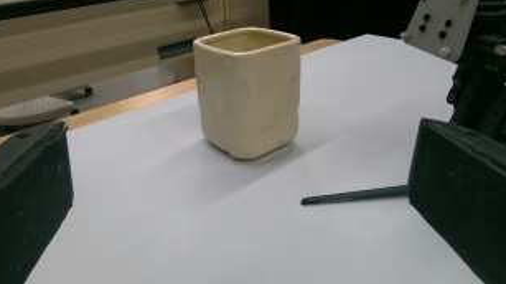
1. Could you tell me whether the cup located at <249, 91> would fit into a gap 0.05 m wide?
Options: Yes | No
No
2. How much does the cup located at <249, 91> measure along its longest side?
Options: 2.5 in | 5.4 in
5.4 in
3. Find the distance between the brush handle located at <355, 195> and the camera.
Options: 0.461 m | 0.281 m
0.281 m
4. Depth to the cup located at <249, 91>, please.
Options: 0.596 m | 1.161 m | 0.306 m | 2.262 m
0.306 m
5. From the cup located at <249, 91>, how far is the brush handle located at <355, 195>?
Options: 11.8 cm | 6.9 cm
11.8 cm
